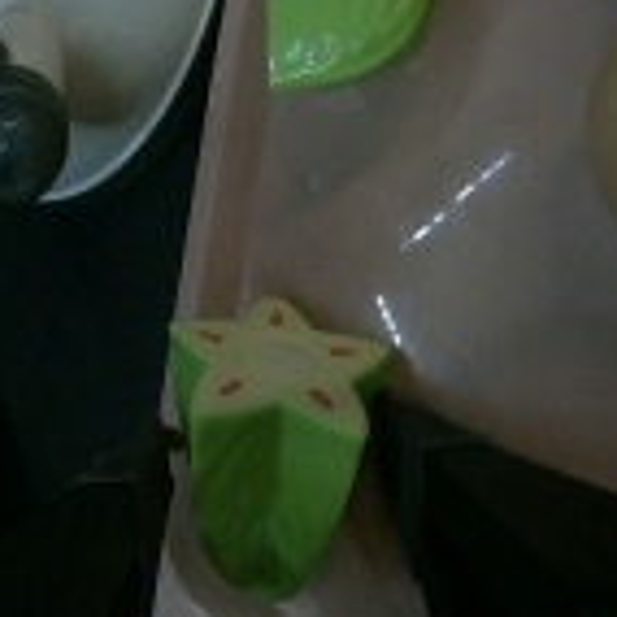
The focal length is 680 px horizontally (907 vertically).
How far away from the viewer does point (480, 336) sit?
Answer:
It's 152 mm away.
Tell me how far it is between point (536, 132) and point (432, 441).
Answer:
approx 60 mm
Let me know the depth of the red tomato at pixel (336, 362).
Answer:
I don't see a red tomato.
